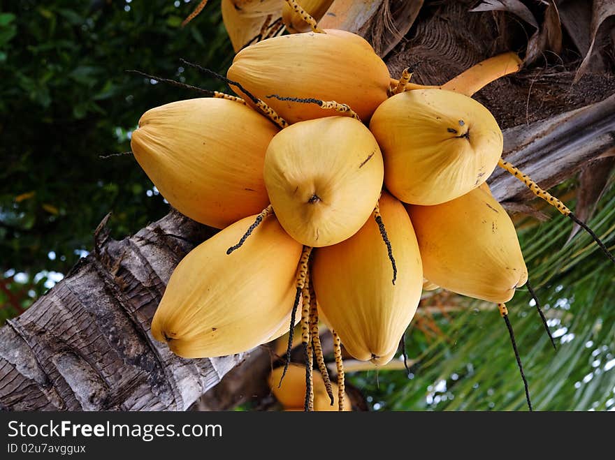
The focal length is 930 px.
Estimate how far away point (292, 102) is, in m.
1.219
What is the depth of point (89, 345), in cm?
126.9
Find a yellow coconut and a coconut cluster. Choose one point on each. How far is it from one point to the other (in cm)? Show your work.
Yellow coconut: at (370, 284), depth ~ 114.2 cm
Coconut cluster: at (327, 199), depth ~ 107.6 cm
Gap across the image ~ 11.5 cm
Depth gap = 114.2 - 107.6 = 6.6 cm
Total distance = sqrt(gap across the image**2 + depth gap**2) = sqrt(11.5**2 + 6.6**2) = 13.3 cm
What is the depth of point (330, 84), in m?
1.214
